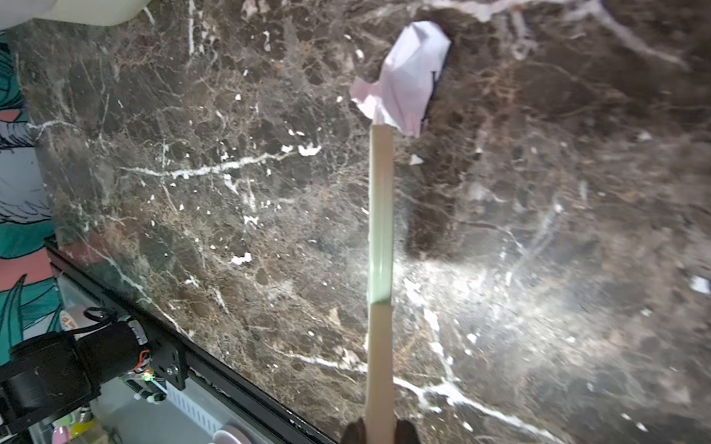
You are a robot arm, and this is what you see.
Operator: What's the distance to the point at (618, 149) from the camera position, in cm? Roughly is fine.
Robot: 15
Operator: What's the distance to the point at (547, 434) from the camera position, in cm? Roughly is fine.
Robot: 20
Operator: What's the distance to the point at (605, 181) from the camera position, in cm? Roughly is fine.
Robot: 16
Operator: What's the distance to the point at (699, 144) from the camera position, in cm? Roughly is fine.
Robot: 14
